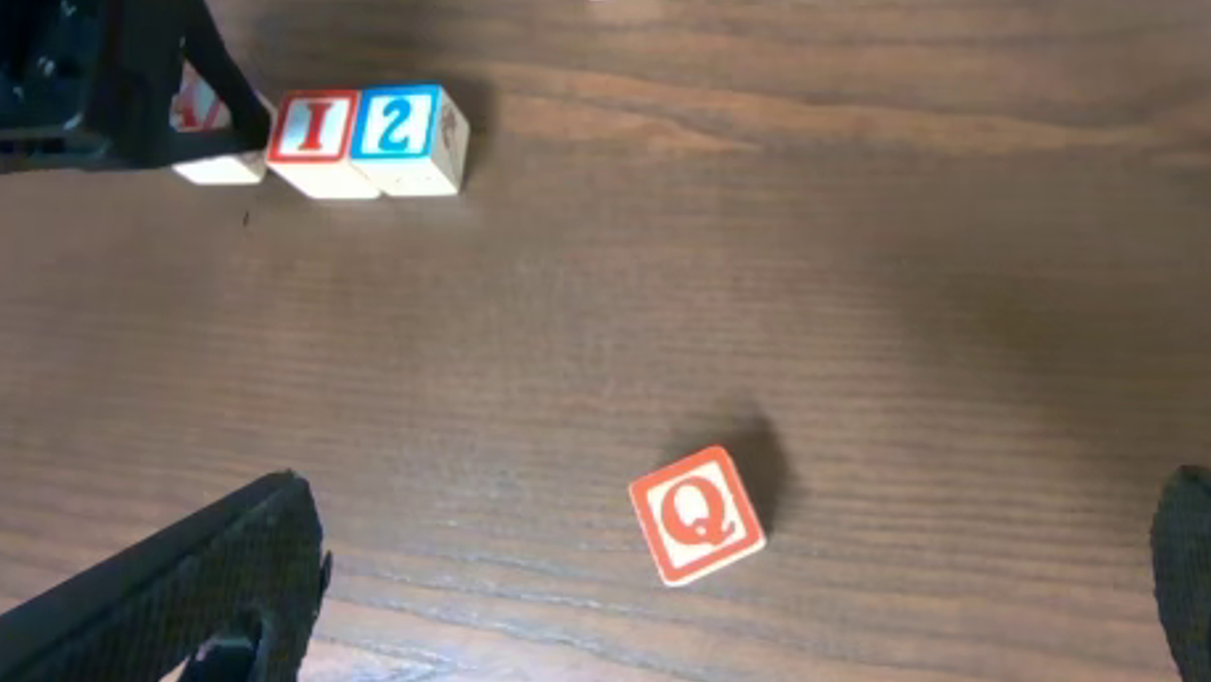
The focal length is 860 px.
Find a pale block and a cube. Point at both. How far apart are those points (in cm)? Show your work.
Pale block: pixel (318, 112), depth ≈ 30.3 cm
Cube: pixel (411, 125), depth ≈ 29.8 cm
Gap in the image plane ≈ 3.5 cm
Depth gap = 30.3 - 29.8 = 0.5 cm
Total distance = √(gap in the image plane² + depth gap²) = √(3.5² + 0.5²) = 3.5 cm
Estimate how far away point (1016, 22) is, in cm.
32.7
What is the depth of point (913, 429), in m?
0.273
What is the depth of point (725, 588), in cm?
26.1
